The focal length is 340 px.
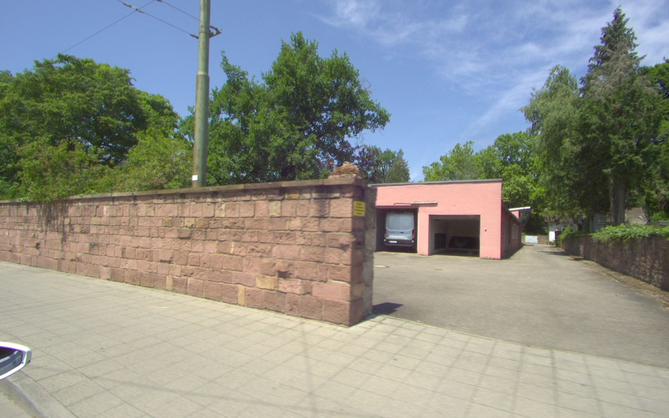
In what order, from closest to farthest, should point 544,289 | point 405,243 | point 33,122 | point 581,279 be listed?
point 544,289 < point 581,279 < point 405,243 < point 33,122

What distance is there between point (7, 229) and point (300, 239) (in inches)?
487

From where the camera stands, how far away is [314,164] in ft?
81.6

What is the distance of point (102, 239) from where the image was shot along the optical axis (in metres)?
8.20

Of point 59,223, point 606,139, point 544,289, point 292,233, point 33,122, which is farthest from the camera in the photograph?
point 33,122

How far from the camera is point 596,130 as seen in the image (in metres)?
16.8

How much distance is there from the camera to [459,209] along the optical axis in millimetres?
18834

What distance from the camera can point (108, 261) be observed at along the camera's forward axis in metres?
7.96

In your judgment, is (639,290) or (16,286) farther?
(639,290)

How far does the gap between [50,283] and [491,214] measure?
17.9 meters

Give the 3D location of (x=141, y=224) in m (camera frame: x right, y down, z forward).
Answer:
(-4.13, 0.33, 7.33)

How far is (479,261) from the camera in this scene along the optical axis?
1707 centimetres

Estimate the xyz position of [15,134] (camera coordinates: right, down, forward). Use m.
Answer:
(-18.52, -4.18, 20.06)

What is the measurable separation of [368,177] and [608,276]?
4828cm

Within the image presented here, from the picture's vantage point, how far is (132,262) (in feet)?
24.4

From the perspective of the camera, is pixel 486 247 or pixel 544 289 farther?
pixel 486 247

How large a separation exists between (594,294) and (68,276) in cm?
1257

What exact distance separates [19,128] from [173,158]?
663 inches

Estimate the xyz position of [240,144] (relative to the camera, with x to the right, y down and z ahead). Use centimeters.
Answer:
(-719, -474, 2644)

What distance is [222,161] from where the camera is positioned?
25.7m

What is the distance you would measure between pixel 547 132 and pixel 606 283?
17526mm

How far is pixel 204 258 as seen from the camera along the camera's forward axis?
6195 mm

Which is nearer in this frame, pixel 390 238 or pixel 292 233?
pixel 292 233
